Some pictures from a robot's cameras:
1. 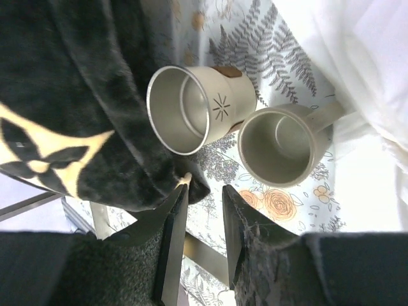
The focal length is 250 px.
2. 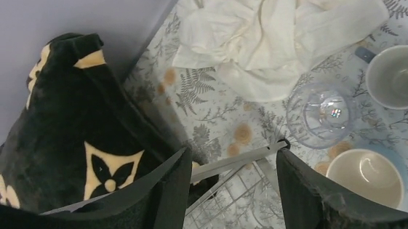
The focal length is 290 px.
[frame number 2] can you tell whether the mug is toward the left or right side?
right

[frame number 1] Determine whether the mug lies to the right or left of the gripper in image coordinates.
right

